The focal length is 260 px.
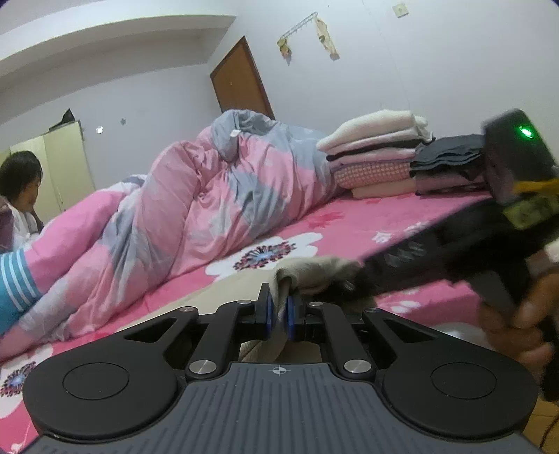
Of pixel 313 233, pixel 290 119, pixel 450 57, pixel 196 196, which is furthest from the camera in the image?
pixel 290 119

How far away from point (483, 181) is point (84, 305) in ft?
2.704

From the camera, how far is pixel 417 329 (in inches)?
3.06

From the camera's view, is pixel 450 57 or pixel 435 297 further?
pixel 450 57

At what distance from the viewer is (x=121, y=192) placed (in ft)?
2.130

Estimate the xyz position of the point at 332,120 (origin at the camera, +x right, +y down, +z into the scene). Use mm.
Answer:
(374, -789, 1741)

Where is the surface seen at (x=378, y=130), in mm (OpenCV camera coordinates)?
(247, -254, 599)

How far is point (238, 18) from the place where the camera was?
1.902 meters

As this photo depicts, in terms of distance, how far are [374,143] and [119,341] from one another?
0.675m

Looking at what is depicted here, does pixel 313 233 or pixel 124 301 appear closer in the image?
pixel 124 301

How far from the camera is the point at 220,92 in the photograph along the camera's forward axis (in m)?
2.535

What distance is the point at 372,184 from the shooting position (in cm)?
69.1

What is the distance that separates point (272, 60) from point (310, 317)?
2297 mm

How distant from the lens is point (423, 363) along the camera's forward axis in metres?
0.057

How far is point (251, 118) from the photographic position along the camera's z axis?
2.901ft

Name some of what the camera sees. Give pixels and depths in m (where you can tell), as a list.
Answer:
- rumpled pink-grey quilt [217,196]: 0.672 m
- pink floral bedsheet [353,224]
- wardrobe [66,164]: 1.502 m

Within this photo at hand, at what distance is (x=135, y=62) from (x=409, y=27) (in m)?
2.573

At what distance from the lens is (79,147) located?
156.0cm
